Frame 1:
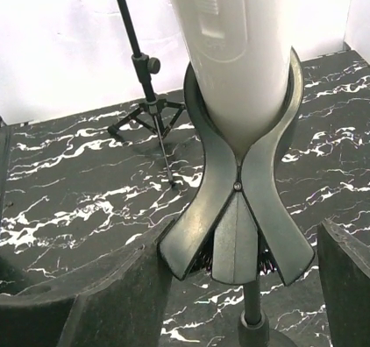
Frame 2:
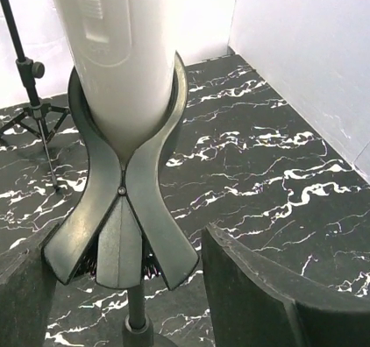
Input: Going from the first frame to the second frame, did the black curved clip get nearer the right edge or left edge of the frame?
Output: left edge
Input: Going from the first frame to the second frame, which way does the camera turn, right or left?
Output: right
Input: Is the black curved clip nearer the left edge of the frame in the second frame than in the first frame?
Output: yes
